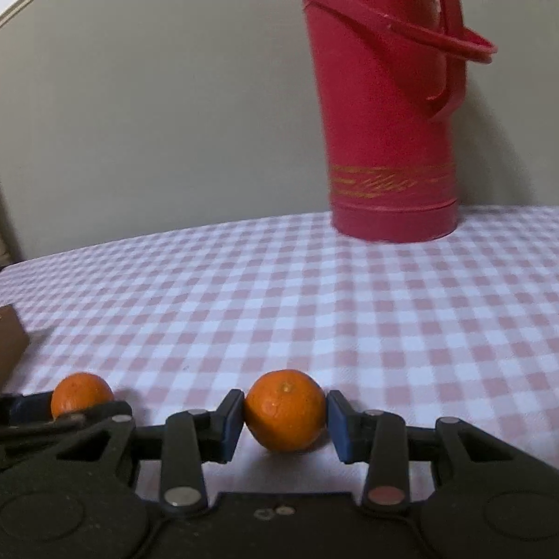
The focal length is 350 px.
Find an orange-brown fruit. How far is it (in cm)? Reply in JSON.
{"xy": [285, 403], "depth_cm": 12.9}
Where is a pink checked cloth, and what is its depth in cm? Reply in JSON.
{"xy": [525, 325], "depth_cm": 20.1}
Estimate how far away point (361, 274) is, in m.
0.292
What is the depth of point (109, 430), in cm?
8.1
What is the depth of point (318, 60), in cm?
28.5
